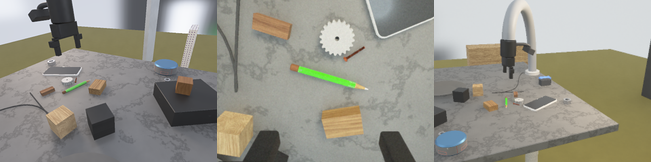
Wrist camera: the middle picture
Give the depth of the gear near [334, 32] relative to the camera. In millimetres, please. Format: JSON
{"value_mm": 195}

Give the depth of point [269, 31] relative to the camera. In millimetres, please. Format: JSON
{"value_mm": 198}

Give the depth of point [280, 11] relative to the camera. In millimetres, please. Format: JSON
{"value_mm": 200}

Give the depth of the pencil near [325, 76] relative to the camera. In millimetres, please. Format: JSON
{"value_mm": 223}

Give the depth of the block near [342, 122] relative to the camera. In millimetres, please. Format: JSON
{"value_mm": 239}

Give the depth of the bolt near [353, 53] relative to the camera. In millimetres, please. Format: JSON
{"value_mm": 212}

